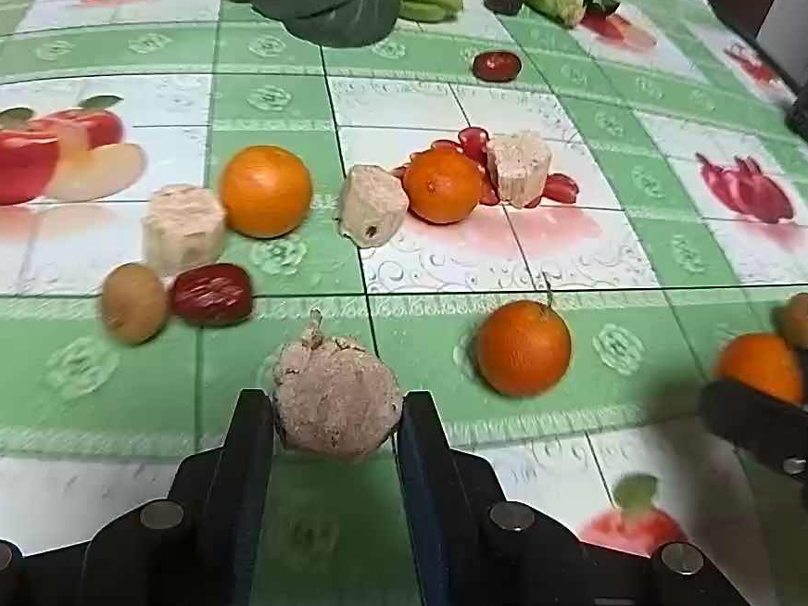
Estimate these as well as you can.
Now find how far the orange at (264, 181) is from the small brown fruit at (135, 307). 6.3 centimetres
Not the length, the width: how wide is the orange at (264, 181)? 3.3 centimetres
Ignore everything else; how wide is the red date at (212, 294)? 2.7 centimetres
Give the depth of the small brown fruit at (135, 307) relative to the camera. 16.8 centimetres
